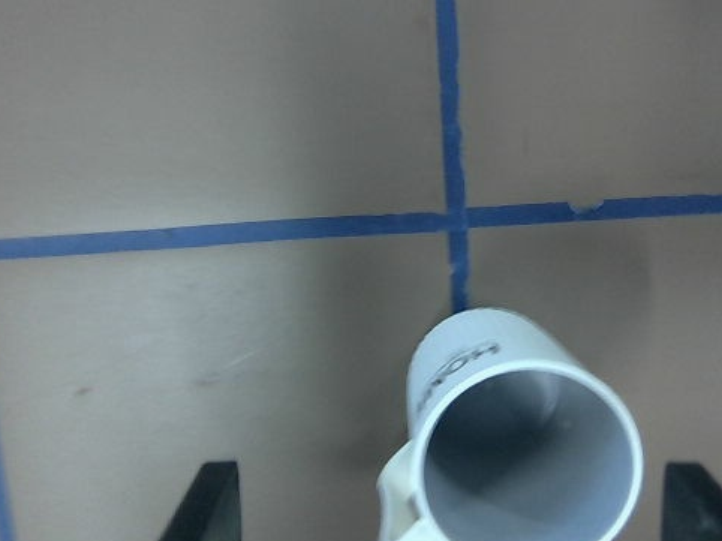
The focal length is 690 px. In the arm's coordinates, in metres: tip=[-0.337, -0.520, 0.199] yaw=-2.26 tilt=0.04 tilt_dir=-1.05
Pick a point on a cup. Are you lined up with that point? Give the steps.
Cup: pixel (556, 453)
Going straight down, the gripper lands at: (415, 318)
Gap right in the picture ≈ 0.061 m
Gap up in the picture ≈ -0.057 m
Picture right, in the arm's axes = (cos(yaw), sin(yaw)) = (cos(-2.26), sin(-2.26)) = (-0.636, -0.772)
Picture up, in the arm's axes = (-sin(yaw), cos(yaw)) = (0.772, -0.636)
Move = gap right · picture right + gap up · picture up = 0.061 · (-0.636, -0.772) + (-0.057) · (0.772, -0.636) = (-0.083, -0.011) m
Target = tip + move = (-0.337, -0.520) + (-0.083, -0.011) = (-0.420, -0.531) m
Length of the move = √((-0.083)² + (-0.011)²) = 0.084 m
Lined up (within 0.02 m)? 0.084 ≥ 0.02, so no
